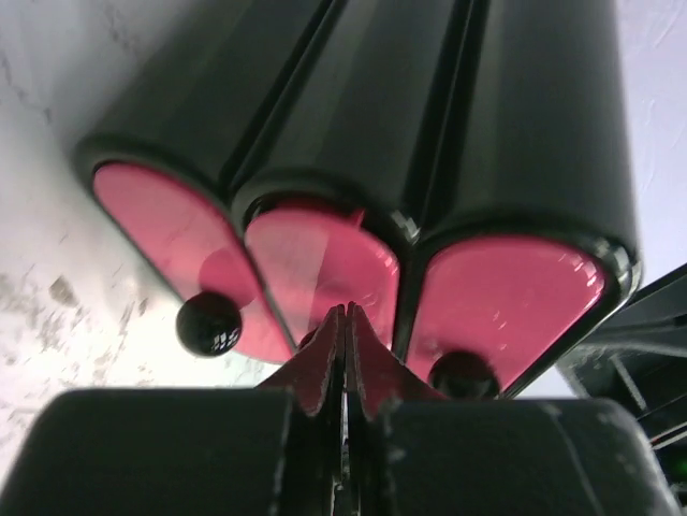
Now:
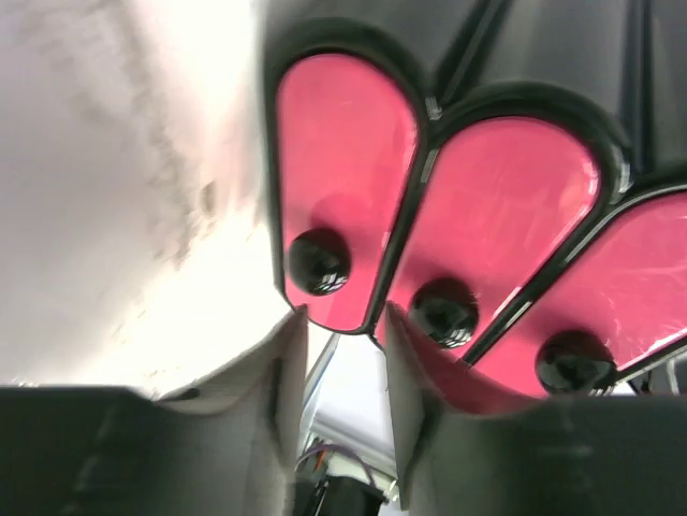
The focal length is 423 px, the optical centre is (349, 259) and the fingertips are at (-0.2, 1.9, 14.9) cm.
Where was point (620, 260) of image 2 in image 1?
[455, 293]
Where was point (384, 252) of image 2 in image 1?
[266, 304]
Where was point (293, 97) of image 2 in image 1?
[106, 196]
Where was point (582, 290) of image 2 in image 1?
[441, 320]
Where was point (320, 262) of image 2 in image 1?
[209, 325]
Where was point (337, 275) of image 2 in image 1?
[227, 334]
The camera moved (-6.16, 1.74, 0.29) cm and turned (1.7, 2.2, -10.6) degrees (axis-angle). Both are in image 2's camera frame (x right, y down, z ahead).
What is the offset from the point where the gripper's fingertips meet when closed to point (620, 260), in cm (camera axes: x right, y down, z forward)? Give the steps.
In image 1: (455, 293)
Lens distortion: small
Without the rotation = (455, 293) rotated by (-1.7, -2.2, 10.6) degrees = (429, 323)
Disparity in x = 429 - 620 = -191 px
Pixels from centre = 429 - 349 = 80 px
Depth = (focal length × move right - pixels from centre × move ahead) / disparity = (423 × (-6.16) - 80 × 0.29) / (-191) = (-2605.68 - 23.2) / (-191) = -2628.88 / (-191) = 13.8 cm
Right of the camera ≈ 9.0 cm
Down from the camera ≈ 0.0 cm
From the fingertips = (right, down, depth) - fingertips = (9.0, 0.0, 13.8) - (-0.2, 1.9, 14.9) = (9.2, -1.9, -1.1) cm
Between the fingers? no
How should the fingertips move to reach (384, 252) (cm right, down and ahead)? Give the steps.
In image 1: (266, 304)
Lens distortion: small
Without the rotation = (266, 304) rotated by (-1.7, -2.2, 10.6) degrees = (241, 299)
Disparity in x = 241 - 384 = -143 px
Pixels from centre = 241 - 349 = -108 px
Depth = (focal length × move right - pixels from centre × move ahead) / disparity = (423 × (-6.16) - (-108) × 0.29) / (-143) = (-2605.68 - (-31.32)) / (-143) = -2574.36 / (-143) = 18.0 cm
Right of the camera = (x - centre x) × depth / focal length = (384 - 349) × 18.0 / 423 = 1.5 cm
Down from the camera = (y - centre y) × depth / focal length = (252 - 259) × 18.0 / 423 = -0.3 cm
From the fingertips = (right, down, depth) - fingertips = (1.5, -0.3, 18.0) - (-0.2, 1.9, 14.9) = (1.7, -2.2, 3.1) cm
Between the fingers? no
